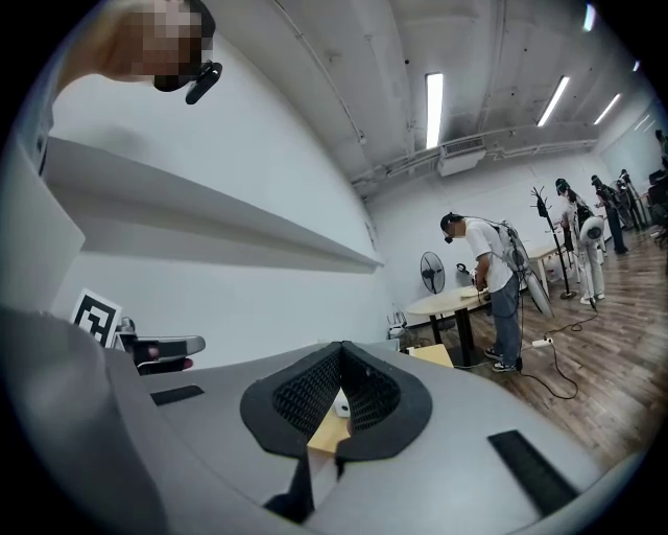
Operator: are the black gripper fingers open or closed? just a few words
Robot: closed, tips together
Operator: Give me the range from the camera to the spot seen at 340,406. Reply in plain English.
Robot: 0.39 meters or so.
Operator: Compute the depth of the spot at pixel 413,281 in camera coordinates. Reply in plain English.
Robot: It's roughly 3.11 meters from the lens.
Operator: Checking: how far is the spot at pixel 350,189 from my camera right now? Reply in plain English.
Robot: Close to 2.41 meters.
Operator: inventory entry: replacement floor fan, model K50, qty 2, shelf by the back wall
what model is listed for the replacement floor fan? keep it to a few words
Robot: model K50
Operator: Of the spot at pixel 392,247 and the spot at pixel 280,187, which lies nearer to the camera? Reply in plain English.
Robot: The closer one is the spot at pixel 280,187.
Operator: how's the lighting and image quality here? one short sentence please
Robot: the room is brightly lit by ceiling lights, with strong fisheye distortion and dark corners.
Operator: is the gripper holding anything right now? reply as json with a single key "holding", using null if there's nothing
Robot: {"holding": null}
